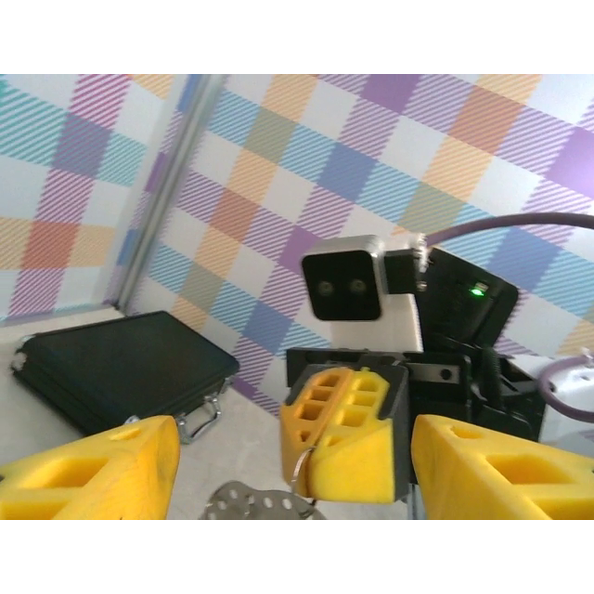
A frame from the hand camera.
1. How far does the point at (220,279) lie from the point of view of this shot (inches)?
31.6 inches
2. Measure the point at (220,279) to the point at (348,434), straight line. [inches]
27.3 inches
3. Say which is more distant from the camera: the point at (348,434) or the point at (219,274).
the point at (219,274)
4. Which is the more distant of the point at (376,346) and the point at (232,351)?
the point at (232,351)
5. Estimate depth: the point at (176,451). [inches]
3.7 inches
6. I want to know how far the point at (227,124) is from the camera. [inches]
30.0 inches
